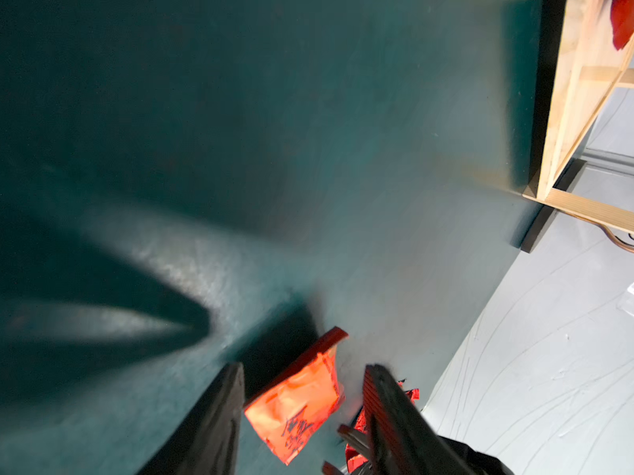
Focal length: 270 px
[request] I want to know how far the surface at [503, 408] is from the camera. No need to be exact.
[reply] 66 centimetres
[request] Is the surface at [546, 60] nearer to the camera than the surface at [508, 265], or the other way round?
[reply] the surface at [546, 60]
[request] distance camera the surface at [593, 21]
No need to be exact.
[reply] 17 centimetres
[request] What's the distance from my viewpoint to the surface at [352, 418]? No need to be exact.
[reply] 29 centimetres
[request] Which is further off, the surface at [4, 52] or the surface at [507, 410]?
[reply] the surface at [507, 410]
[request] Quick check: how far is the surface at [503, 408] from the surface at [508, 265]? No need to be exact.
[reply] 33 centimetres
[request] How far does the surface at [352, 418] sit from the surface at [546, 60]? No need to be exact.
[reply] 34 centimetres
